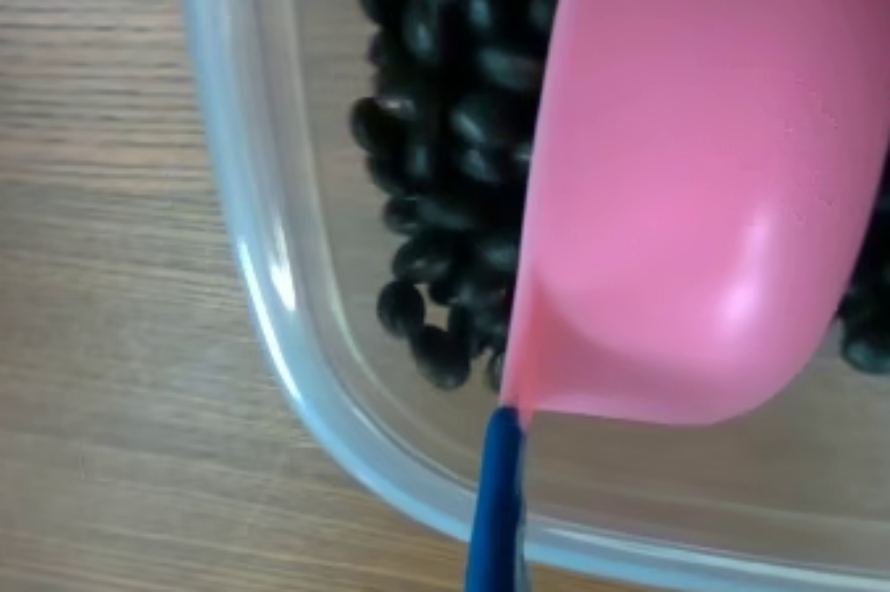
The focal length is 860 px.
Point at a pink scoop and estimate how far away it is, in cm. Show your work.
Location: (714, 127)
Endpoints: (538, 132), (881, 175)
Apparent span = √((881 - 538)² + (175 - 132)²) = 346 px
Actual span ≈ 4.0 cm
Depth = focal length × actual span / apparent span = 860 × 4.0 / 346 = 9.9 cm
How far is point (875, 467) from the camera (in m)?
0.19
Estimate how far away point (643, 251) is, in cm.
9.5
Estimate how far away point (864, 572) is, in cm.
21.3
